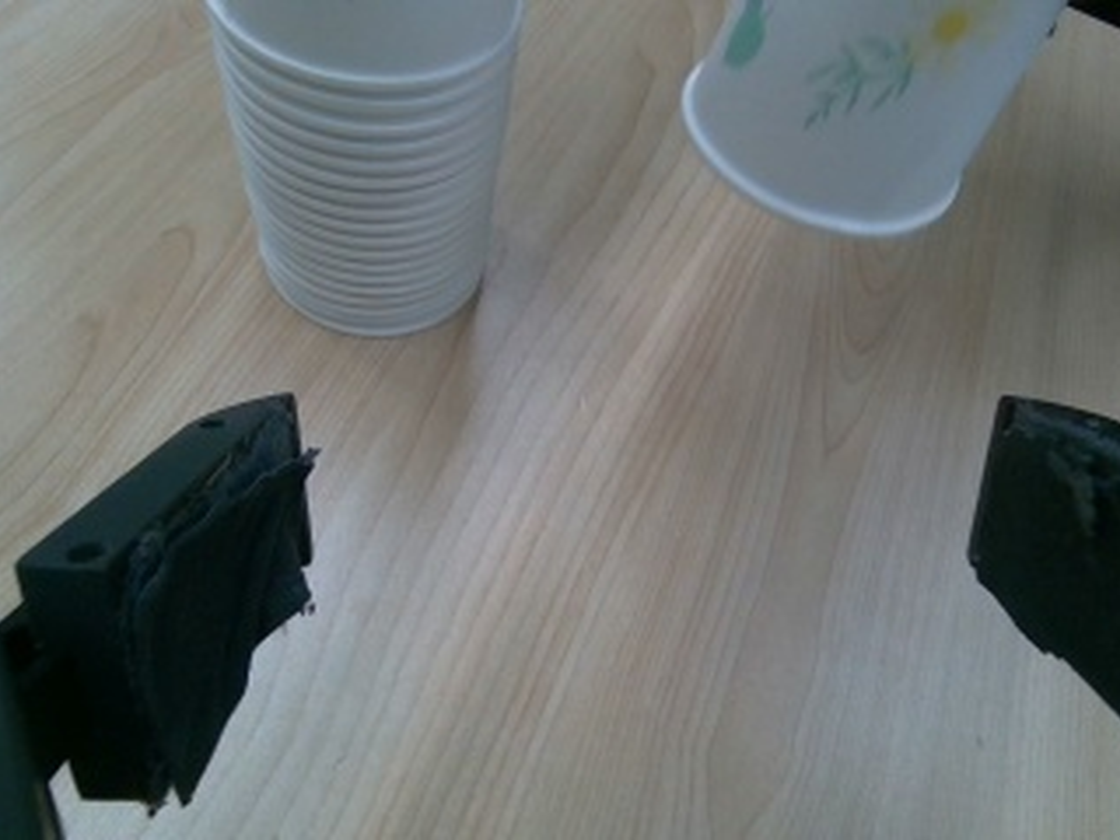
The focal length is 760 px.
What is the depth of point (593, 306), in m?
0.263
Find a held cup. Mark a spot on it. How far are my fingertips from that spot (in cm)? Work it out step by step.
Where the fingertips would meet: at (631, 434), depth ≈ 11.2 cm
Held cup: at (852, 106), depth ≈ 15.6 cm
Ahead = object depth - fingertip depth = 15.6 - 11.2 = 4.4 cm
Right of the fingertips ≈ 5.0 cm
Down from the fingertips ≈ -6.7 cm
Distance = √(ahead² + right² + down²) = √(4.4² + 5.0² + (-6.7)²) = 9.4 cm
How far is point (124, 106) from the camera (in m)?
0.267
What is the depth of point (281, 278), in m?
0.233
